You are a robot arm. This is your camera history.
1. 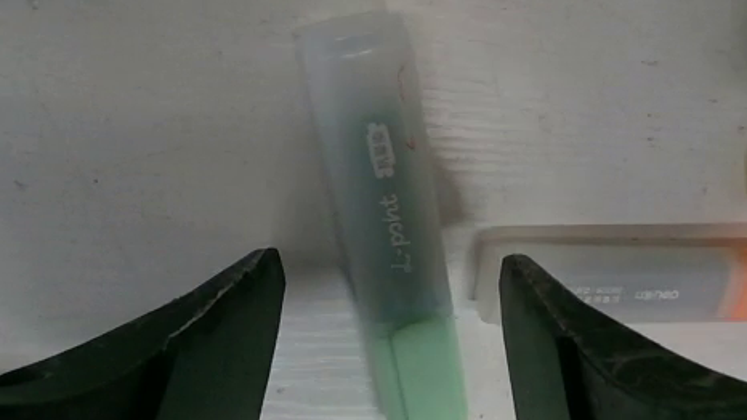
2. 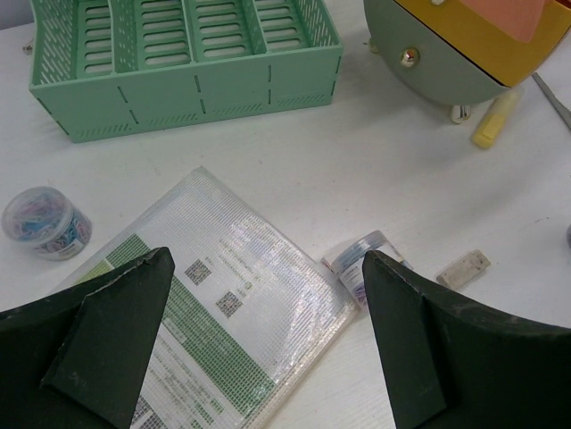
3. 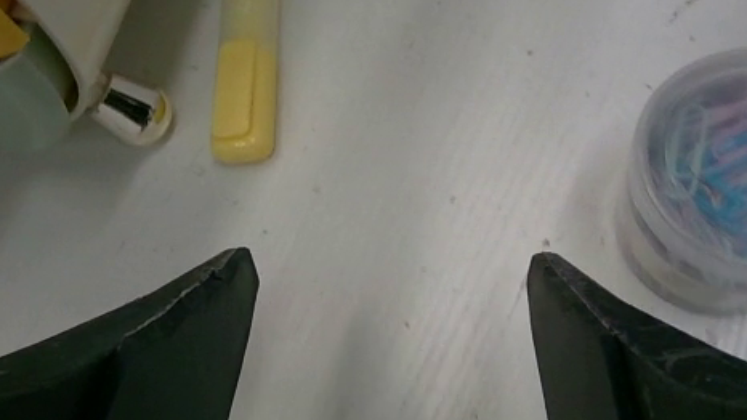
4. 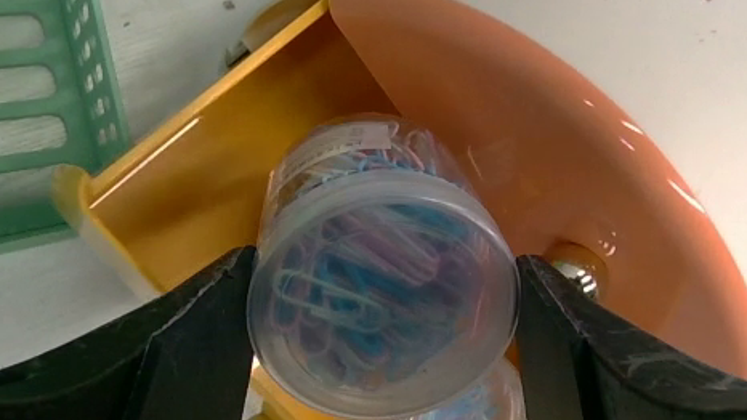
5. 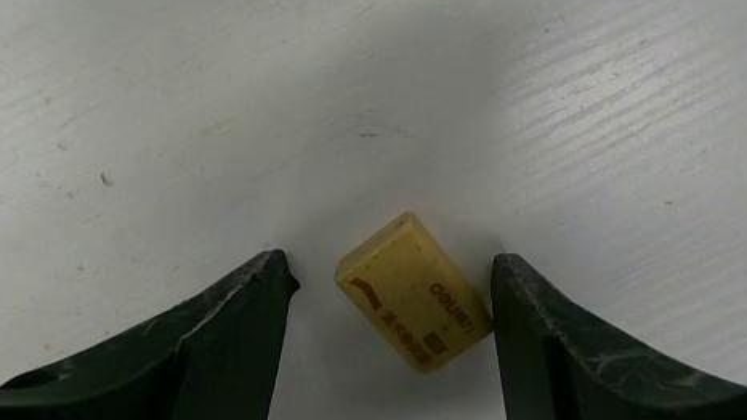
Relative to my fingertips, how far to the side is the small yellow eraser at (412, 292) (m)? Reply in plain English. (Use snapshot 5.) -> 0.006 m right.
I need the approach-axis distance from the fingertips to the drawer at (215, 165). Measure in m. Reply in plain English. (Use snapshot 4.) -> Around 0.080 m to go.
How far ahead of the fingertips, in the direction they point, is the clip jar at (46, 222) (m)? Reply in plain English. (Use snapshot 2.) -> About 0.120 m.
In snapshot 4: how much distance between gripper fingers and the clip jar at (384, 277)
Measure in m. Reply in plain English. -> Close to 0.017 m.
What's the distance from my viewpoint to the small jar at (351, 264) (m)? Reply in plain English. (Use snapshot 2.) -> Roughly 0.321 m.
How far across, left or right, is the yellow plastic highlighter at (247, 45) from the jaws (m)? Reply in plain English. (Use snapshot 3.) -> Estimate: 0.058 m left.
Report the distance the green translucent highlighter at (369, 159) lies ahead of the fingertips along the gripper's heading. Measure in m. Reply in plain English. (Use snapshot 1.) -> Looks like 0.013 m.
